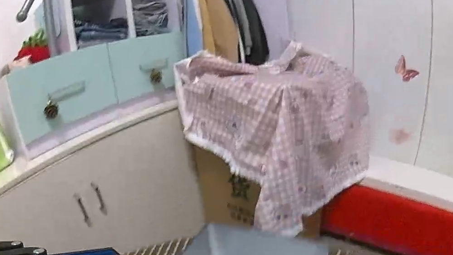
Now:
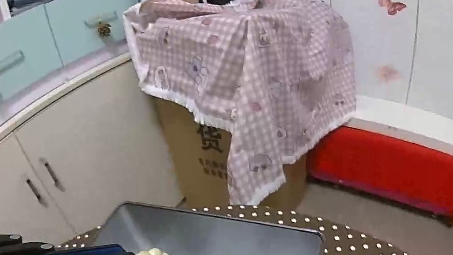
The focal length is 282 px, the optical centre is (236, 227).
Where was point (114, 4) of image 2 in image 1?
[166, 53]
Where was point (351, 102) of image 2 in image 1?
[365, 162]
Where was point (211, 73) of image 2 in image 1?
[248, 131]
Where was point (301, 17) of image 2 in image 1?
[326, 85]
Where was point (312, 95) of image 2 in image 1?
[331, 155]
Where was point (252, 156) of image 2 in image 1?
[277, 206]
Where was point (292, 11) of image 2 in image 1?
[319, 79]
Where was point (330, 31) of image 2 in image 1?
[350, 97]
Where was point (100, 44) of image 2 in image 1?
[150, 88]
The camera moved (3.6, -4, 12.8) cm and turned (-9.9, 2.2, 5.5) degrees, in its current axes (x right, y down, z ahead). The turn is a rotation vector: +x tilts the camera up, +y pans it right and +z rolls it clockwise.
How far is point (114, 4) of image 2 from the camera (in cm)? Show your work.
In image 1: (166, 53)
Lens distortion: too large to triangulate
Estimated depth ≈ 68.4 cm
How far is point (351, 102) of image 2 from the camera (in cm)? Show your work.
In image 1: (365, 162)
Lens distortion: too large to triangulate
Estimated depth ≈ 102.6 cm
